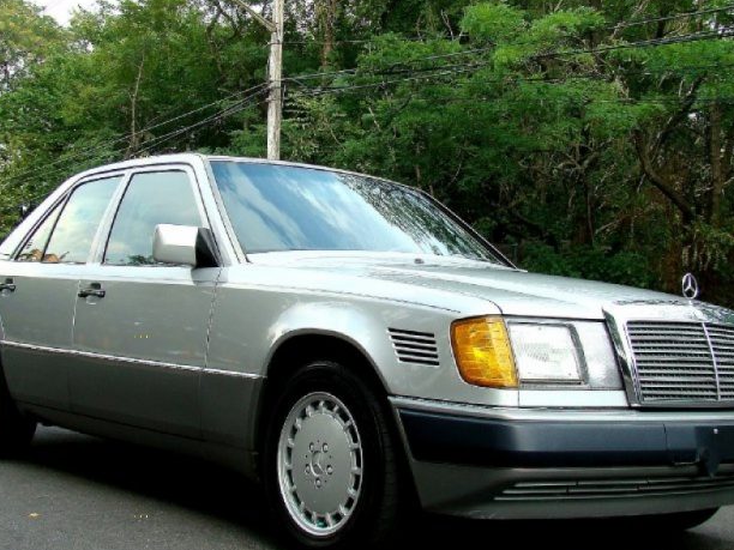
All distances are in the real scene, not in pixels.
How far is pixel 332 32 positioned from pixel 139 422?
2332 cm

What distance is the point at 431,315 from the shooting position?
3418 mm

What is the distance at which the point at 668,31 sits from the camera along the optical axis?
1952cm

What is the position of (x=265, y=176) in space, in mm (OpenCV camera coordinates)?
(-517, -502, 4852)

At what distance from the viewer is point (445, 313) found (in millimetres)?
3387

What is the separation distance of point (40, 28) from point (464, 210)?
35.2m

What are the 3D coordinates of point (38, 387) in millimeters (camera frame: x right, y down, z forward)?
(-1879, 646, 5452)

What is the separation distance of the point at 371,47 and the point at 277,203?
648 inches

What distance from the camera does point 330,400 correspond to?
375 cm

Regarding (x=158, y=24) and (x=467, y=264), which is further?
(x=158, y=24)

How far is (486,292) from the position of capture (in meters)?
3.53

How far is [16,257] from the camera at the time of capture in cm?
615

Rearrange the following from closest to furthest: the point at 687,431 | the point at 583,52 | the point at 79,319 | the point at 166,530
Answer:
the point at 687,431 → the point at 166,530 → the point at 79,319 → the point at 583,52

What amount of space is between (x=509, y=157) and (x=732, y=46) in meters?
4.23

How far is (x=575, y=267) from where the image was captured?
62.6 ft

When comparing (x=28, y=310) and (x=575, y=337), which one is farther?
(x=28, y=310)

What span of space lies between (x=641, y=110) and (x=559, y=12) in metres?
2.20

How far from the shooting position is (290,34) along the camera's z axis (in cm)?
2946

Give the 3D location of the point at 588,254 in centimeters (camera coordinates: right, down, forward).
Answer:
(449, -41, 1920)

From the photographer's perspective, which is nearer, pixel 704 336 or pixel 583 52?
pixel 704 336

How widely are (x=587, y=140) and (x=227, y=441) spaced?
15.9 metres

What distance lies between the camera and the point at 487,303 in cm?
337

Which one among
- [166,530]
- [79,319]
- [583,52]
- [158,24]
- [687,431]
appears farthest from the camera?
[158,24]
